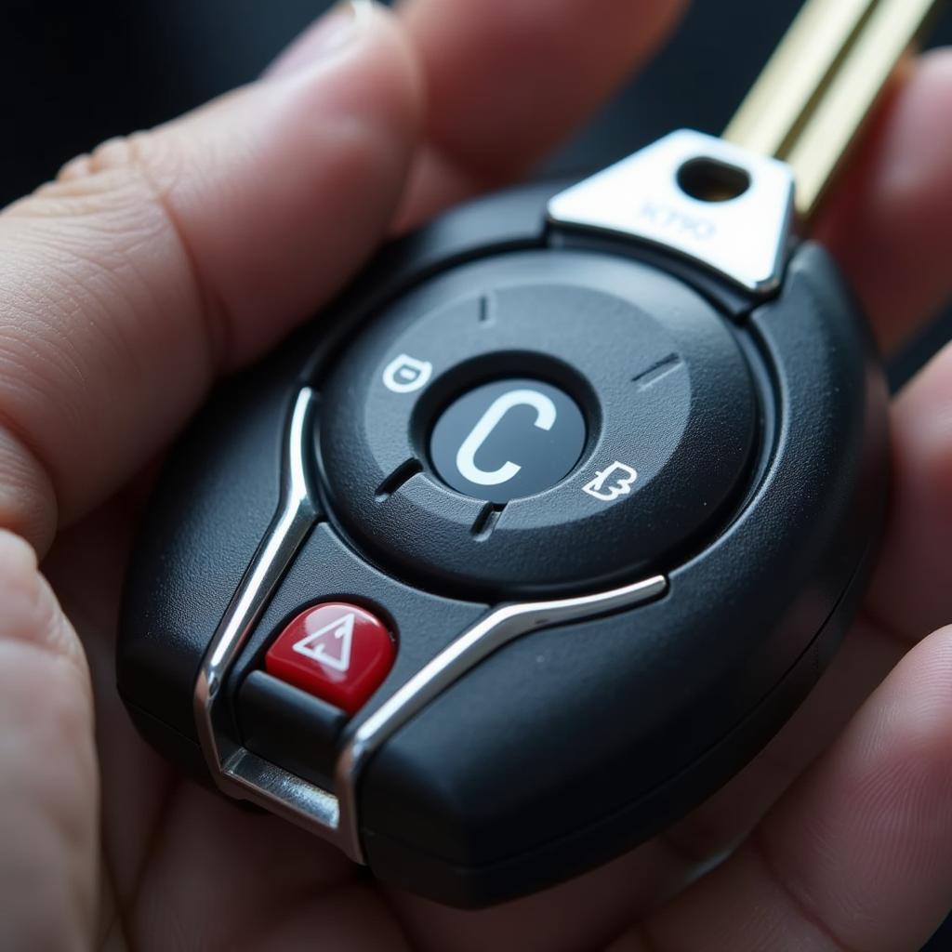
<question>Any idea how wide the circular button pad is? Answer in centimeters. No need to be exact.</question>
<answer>3 centimetres</answer>
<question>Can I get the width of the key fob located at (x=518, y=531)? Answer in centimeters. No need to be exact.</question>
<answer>5 centimetres</answer>
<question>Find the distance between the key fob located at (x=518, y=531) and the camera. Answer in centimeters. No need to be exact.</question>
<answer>14 centimetres</answer>
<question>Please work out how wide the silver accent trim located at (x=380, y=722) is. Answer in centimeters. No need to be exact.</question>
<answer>3 centimetres</answer>
